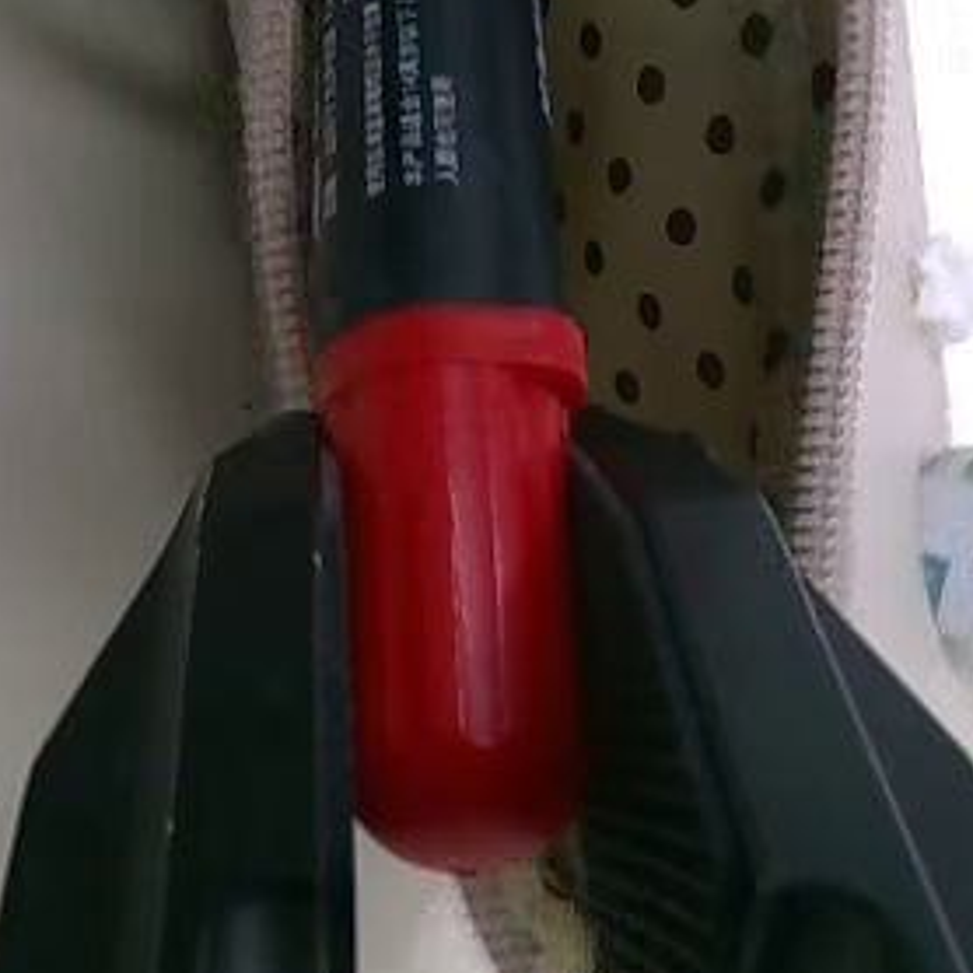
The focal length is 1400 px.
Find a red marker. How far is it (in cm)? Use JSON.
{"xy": [439, 43], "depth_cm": 10.9}
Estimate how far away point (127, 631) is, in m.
0.073
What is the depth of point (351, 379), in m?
0.096
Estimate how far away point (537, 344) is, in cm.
9.4
